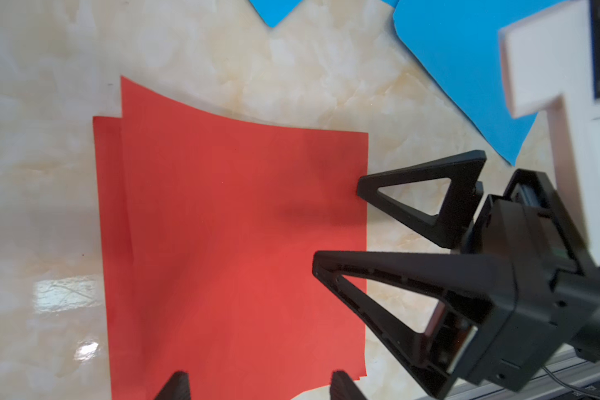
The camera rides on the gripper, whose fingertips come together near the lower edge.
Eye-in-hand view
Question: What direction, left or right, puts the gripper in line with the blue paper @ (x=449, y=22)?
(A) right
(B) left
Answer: A

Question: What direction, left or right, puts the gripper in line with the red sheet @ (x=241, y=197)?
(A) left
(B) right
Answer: A

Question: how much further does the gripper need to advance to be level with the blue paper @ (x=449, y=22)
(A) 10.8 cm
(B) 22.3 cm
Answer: B

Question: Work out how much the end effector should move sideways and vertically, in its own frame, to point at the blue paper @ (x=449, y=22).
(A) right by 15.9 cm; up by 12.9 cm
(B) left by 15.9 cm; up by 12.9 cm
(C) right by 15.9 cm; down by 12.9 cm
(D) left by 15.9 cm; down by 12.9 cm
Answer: A

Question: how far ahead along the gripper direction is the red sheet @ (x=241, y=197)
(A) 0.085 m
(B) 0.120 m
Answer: B

